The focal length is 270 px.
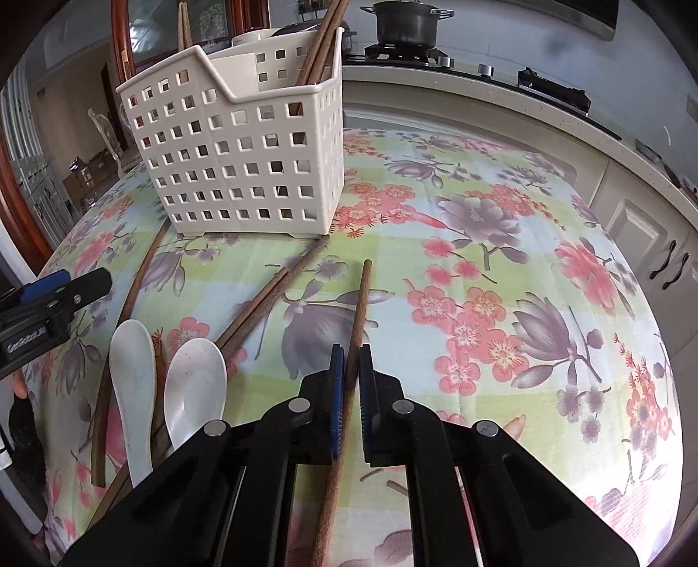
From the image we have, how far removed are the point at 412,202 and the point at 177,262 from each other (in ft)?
0.679

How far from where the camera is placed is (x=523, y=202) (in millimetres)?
236

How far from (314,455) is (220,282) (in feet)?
0.477

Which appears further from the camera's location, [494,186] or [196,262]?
[494,186]

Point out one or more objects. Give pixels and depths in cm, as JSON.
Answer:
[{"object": "wooden chopstick", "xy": [357, 323], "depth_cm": 14.3}, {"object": "perforated utensil basket", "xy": [244, 153], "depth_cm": 14.1}]

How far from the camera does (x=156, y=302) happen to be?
0.528 feet

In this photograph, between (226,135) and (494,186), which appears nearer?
(226,135)

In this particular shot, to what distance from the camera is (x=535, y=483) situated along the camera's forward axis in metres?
0.041

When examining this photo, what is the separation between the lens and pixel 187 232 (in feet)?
0.659

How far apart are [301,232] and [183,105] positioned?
12.4 centimetres

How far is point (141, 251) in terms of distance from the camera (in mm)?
201

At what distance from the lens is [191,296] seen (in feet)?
0.537

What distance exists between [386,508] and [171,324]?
164 millimetres

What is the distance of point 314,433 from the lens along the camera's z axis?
0.067 metres

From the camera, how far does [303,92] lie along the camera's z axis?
10.9cm

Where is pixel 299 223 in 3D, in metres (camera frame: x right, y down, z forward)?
(-0.035, -0.045, 0.181)

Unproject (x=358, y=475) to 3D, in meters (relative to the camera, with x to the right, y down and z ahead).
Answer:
(0.004, 0.082, 0.098)

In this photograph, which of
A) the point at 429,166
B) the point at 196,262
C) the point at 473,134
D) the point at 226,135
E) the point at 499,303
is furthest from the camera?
the point at 473,134
